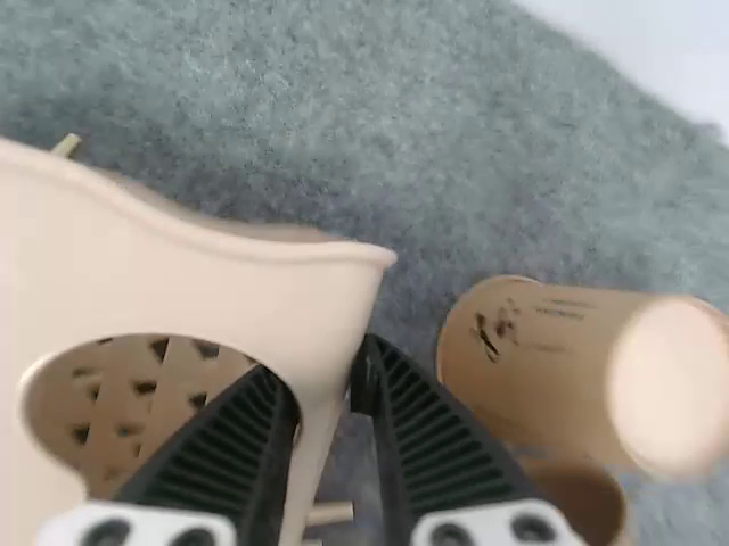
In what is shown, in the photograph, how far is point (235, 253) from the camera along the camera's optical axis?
113 mm

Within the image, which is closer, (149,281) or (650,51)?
(149,281)

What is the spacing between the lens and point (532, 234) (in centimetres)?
23.9

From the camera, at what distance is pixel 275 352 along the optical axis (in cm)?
11.8

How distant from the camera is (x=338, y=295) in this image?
0.401ft

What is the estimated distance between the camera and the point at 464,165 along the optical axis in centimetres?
23.3

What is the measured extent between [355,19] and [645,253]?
177 millimetres

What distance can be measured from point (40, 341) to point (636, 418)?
0.506 feet

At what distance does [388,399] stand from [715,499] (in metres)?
0.24

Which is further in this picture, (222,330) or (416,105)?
(416,105)

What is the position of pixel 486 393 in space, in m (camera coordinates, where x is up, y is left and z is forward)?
(-0.047, -0.048, 0.196)

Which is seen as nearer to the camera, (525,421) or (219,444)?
(219,444)

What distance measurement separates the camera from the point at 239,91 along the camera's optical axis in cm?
20.8

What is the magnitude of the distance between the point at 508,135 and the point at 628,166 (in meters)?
0.07

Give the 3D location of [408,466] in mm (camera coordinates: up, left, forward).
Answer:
(-35, -9, 91)

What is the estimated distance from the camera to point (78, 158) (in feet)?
0.63

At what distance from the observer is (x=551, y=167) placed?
24.5 centimetres

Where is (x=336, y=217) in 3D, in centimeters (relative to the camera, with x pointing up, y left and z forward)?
(2.1, 0.9, 21.4)

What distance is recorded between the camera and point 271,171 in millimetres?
209

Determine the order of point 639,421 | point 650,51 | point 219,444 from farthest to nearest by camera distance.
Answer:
point 650,51, point 639,421, point 219,444

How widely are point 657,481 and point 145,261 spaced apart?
0.837 feet

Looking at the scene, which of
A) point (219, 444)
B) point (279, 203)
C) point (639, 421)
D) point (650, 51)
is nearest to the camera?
point (219, 444)

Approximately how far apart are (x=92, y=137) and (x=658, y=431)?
214 millimetres
